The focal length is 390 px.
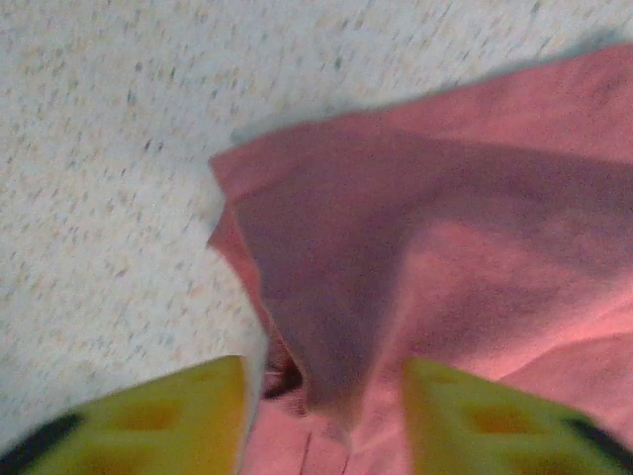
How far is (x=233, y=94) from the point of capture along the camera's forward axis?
187mm

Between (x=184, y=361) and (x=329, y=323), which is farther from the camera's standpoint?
(x=184, y=361)

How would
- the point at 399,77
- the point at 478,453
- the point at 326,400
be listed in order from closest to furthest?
the point at 478,453 < the point at 326,400 < the point at 399,77

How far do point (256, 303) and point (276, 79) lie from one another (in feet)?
0.355

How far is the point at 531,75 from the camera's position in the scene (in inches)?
7.00

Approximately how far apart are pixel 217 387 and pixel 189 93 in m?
0.158

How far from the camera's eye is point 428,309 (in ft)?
0.542

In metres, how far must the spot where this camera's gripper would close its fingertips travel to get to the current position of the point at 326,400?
0.076

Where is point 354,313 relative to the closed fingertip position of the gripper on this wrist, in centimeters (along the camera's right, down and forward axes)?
(1.5, -0.1, 7.3)

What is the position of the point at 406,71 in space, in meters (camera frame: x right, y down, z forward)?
(0.042, -0.078, 0.181)

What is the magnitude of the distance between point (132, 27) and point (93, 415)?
0.192 metres

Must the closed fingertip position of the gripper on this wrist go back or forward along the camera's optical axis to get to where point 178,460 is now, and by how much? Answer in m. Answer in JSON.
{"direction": "back", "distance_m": 0.040}

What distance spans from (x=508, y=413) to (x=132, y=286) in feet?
0.574

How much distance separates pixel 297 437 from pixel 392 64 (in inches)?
7.04

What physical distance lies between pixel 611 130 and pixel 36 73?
28.1 centimetres

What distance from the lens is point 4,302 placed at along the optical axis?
19.4 cm

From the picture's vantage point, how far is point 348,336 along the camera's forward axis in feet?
0.537

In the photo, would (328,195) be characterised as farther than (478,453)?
Yes

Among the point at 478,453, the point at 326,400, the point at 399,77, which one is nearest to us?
the point at 478,453

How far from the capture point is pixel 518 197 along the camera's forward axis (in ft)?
0.556

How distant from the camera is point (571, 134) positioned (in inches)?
6.95

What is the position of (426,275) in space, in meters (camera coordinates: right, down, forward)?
(0.047, 0.017, 0.166)

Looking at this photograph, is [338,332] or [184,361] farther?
[184,361]

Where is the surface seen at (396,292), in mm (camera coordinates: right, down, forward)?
(34, 24, 164)

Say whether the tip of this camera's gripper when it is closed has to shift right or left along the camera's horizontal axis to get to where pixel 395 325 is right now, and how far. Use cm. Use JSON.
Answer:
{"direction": "right", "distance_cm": 3.2}

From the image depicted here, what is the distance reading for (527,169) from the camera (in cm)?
17.6

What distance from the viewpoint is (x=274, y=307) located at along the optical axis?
170 millimetres
